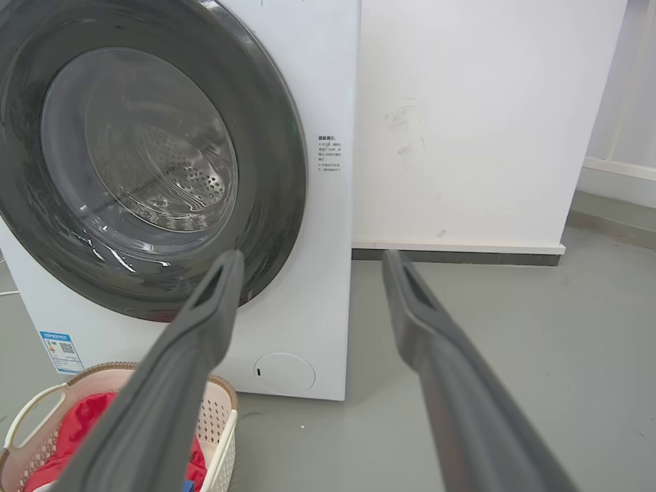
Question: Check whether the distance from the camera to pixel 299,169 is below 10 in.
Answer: Nope

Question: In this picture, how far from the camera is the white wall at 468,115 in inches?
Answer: 39.2

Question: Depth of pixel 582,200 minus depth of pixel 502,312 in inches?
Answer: 21.2

